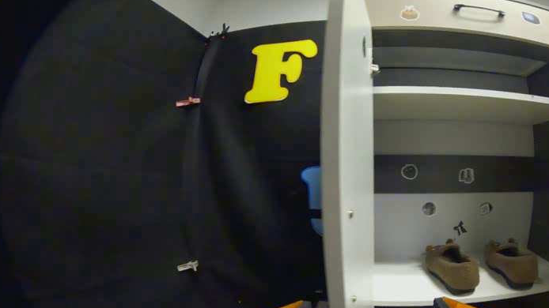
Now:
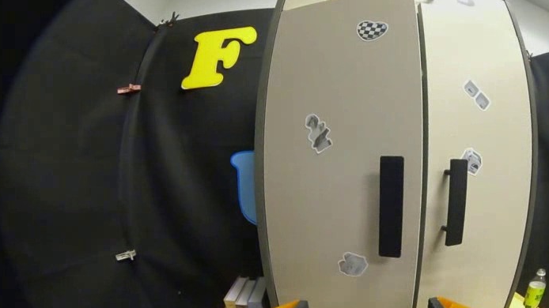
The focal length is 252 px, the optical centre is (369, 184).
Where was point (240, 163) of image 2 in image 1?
[310, 178]
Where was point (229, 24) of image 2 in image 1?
[286, 36]
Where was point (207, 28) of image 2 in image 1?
[263, 40]
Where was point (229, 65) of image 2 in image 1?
[292, 79]
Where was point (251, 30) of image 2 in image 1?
[310, 43]
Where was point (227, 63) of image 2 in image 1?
[291, 77]
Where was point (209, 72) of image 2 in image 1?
[272, 86]
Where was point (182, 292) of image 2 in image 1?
[243, 302]
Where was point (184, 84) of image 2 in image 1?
[247, 98]
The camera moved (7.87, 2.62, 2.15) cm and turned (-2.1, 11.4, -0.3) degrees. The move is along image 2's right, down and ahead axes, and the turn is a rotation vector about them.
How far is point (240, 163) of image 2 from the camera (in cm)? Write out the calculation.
Match in image 1: (310, 178)
Lens distortion: too large to triangulate
Estimated depth ≈ 86.0 cm
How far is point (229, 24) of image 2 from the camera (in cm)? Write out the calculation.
Match in image 1: (286, 36)
Lens distortion: too large to triangulate
Estimated depth ≈ 77.2 cm
